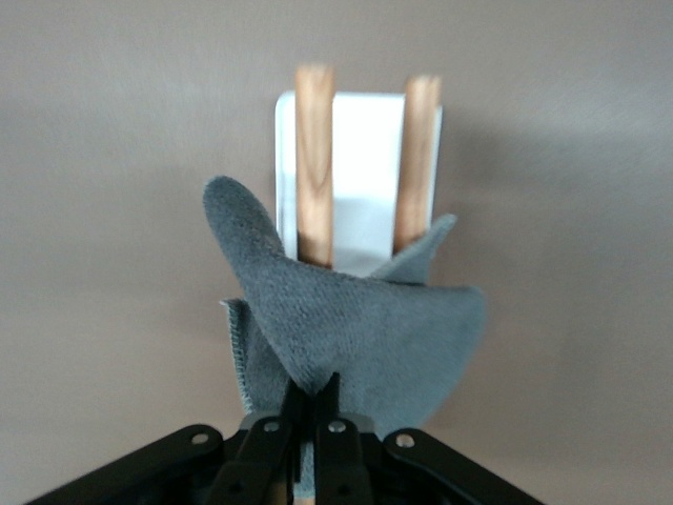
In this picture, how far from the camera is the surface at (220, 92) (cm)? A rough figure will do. Around 27 centimeters.
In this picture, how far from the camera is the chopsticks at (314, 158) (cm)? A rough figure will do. Around 15 centimeters.
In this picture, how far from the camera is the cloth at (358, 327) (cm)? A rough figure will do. Around 16 centimeters.
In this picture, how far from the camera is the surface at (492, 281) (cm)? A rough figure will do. Around 30 centimeters.
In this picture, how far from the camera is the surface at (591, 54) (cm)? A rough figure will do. Around 25 centimeters.
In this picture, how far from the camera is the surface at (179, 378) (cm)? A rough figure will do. Around 33 centimeters.
